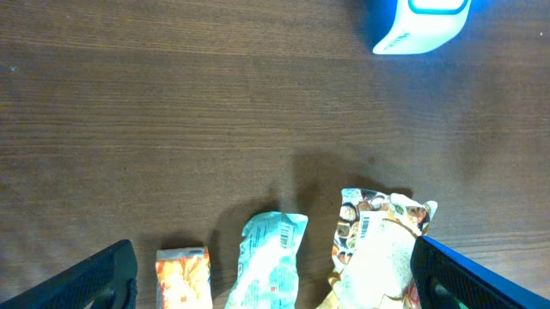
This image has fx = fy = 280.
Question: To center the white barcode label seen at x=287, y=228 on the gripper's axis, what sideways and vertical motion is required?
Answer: 1.2 cm right, 12.4 cm down

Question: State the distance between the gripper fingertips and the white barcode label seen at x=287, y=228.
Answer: 19.9 cm

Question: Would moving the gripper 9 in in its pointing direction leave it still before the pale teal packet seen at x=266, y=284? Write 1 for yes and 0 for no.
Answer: 0

